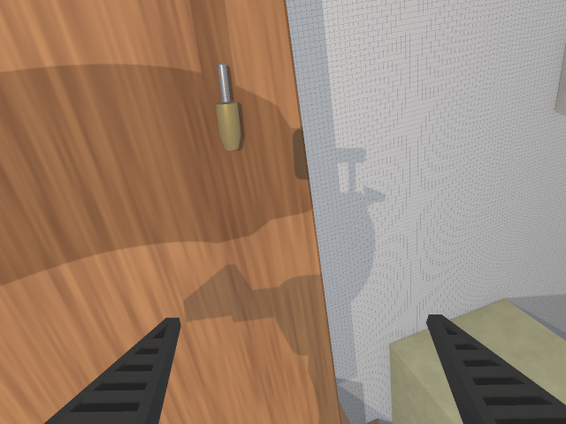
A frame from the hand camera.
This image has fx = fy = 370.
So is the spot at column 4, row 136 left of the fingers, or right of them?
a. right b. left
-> b. left
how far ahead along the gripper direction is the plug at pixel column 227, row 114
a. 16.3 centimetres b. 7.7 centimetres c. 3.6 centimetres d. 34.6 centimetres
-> b. 7.7 centimetres
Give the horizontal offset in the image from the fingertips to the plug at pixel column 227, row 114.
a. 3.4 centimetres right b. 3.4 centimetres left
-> b. 3.4 centimetres left
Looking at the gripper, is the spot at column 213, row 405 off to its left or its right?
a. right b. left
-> b. left
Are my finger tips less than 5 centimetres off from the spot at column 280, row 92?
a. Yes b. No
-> b. No
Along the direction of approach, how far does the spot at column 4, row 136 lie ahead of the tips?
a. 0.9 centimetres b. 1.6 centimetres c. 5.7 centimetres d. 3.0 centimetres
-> c. 5.7 centimetres
